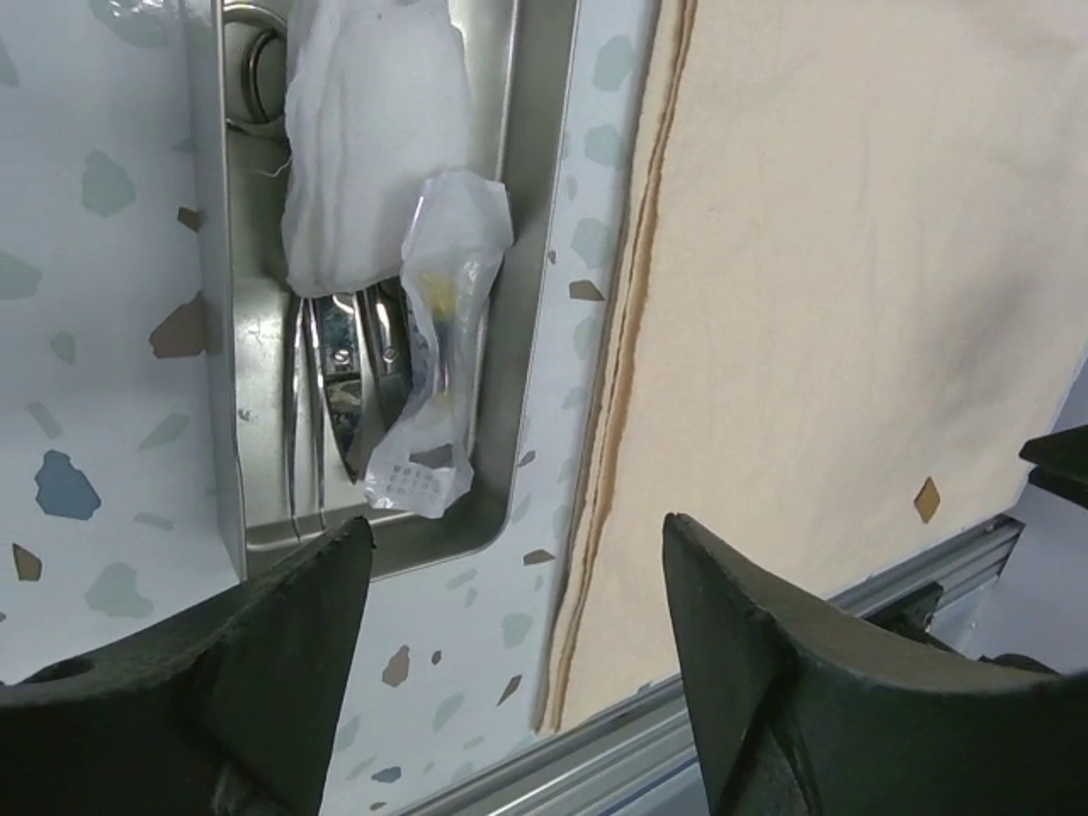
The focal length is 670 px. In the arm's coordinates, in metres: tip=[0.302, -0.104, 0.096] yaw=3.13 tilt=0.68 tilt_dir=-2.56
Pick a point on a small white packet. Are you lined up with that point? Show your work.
Small white packet: at (434, 340)
Spot straight below the gripper: (378, 387)
Gap right in the image ≈ 0.012 m
Gap up in the image ≈ 0.020 m
Image right, in the arm's axes = (cos(yaw), sin(yaw)) = (cos(3.13), sin(3.13)) = (-1.000, 0.012)
Image up, in the arm's axes = (-sin(yaw), cos(yaw)) = (-0.012, -1.000)
Move = gap right · image right + gap up · image up = 0.012 · (-1.000, 0.012) + 0.020 · (-0.012, -1.000) = (-0.012, -0.020) m
Target = tip + move = (0.302, -0.104) + (-0.012, -0.020) = (0.290, -0.124) m
Distance to move = √((-0.012)² + (-0.020)²) = 0.023 m
Lined up (within 0.02 m)? 0.023 ≥ 0.02, so no
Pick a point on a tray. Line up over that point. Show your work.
Tray: at (541, 255)
Spot straight below the gripper: (378, 387)
Gap right in the image ≈ 0.047 m
Gap up in the image ≈ 0.041 m
Image right, in the arm's axes = (cos(yaw), sin(yaw)) = (cos(3.13), sin(3.13)) = (-1.000, 0.012)
Image up, in the arm's axes = (-sin(yaw), cos(yaw)) = (-0.012, -1.000)
Move = gap right · image right + gap up · image up = 0.047 · (-1.000, 0.012) + 0.041 · (-0.012, -1.000) = (-0.047, -0.040) m
Target = tip + move = (0.302, -0.104) + (-0.047, -0.040) = (0.255, -0.144) m
Distance to move = √((-0.047)² + (-0.040)²) = 0.062 m
Lined up before moving (within 0.02 m)? 0.062 ≥ 0.02, so no
